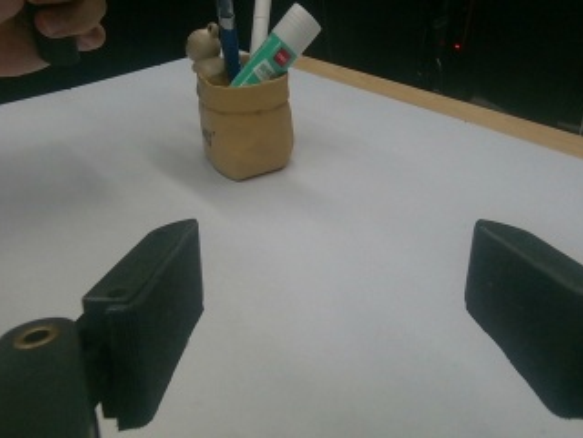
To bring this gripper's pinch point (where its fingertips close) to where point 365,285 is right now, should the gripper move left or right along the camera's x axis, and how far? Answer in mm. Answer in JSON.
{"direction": "right", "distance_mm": 34}

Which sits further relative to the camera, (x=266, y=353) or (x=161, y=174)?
(x=161, y=174)

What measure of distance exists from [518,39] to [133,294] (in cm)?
193.4

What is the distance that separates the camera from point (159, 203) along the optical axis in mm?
300

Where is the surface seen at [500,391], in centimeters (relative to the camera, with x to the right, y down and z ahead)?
(9.5, 7.8, 17.9)

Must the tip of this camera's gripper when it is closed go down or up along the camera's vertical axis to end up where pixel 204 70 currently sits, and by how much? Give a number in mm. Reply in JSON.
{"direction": "up", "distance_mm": 119}

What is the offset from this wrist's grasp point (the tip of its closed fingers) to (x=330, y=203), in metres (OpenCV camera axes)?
(0.020, -0.018, 0.183)

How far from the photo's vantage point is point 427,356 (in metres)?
0.194

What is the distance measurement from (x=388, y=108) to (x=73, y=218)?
325mm

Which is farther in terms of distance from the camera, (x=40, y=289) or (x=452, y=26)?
(x=452, y=26)

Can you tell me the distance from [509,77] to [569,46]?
26.8 centimetres

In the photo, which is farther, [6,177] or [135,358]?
[6,177]

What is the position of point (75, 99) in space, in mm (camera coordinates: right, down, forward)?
(-256, -142, 469)

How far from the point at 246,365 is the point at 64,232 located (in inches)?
6.65

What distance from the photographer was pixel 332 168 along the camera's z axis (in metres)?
0.335

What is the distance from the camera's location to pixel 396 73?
4.789 feet

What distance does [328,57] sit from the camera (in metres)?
1.433

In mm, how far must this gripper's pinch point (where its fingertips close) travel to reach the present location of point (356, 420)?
100

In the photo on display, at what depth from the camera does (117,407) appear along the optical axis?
0.069m

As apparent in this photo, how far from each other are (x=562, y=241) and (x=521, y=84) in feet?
5.518

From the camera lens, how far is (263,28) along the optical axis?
31.9cm

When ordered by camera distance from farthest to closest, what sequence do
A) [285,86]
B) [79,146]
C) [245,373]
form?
[79,146] > [285,86] > [245,373]

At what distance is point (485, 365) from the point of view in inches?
7.44

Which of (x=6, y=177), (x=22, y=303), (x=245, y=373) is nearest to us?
(x=245, y=373)

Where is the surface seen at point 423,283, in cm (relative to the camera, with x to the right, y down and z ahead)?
(7.8, 3.8, 23.2)

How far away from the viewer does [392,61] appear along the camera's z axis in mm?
1422

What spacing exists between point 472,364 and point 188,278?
160mm
